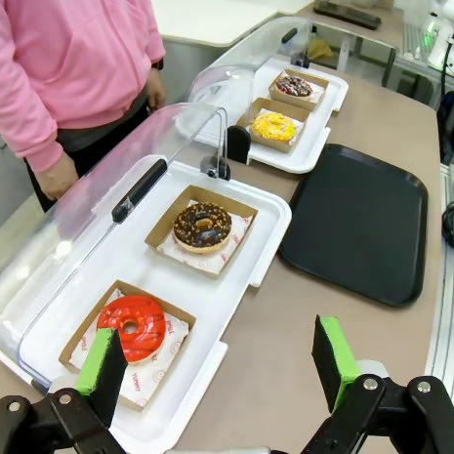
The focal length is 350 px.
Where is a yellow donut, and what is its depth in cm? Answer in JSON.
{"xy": [270, 126], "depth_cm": 71.9}
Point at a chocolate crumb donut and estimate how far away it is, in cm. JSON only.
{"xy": [201, 228], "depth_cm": 54.8}
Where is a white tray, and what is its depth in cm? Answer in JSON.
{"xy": [301, 160], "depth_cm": 68.7}
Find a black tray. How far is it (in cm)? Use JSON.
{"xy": [355, 234], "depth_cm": 58.0}
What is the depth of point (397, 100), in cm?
88.9
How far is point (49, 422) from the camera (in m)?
0.09
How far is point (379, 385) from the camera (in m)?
0.09
